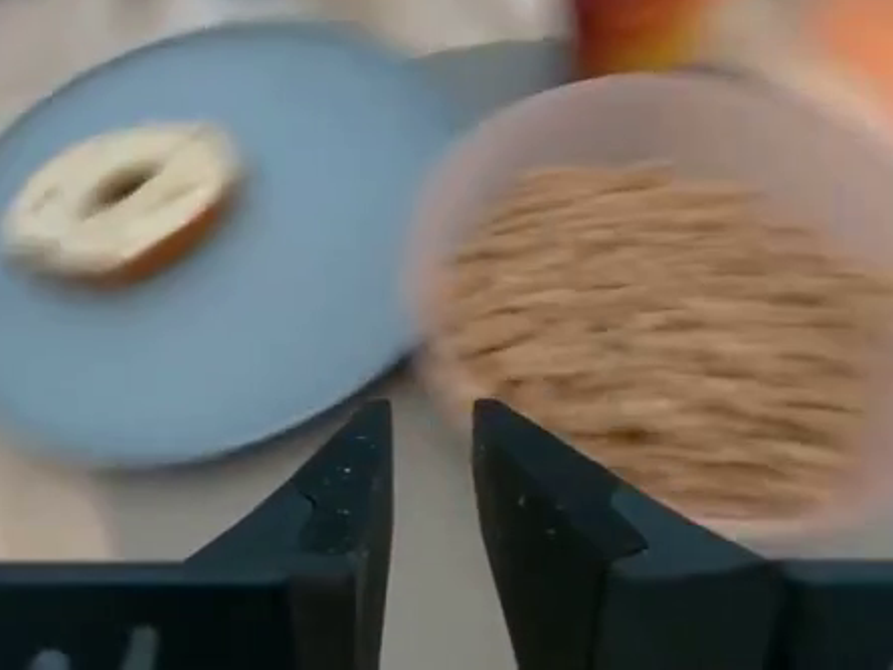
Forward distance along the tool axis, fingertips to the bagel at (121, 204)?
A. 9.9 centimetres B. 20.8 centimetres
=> B. 20.8 centimetres
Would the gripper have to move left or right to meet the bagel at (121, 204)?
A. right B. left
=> B. left
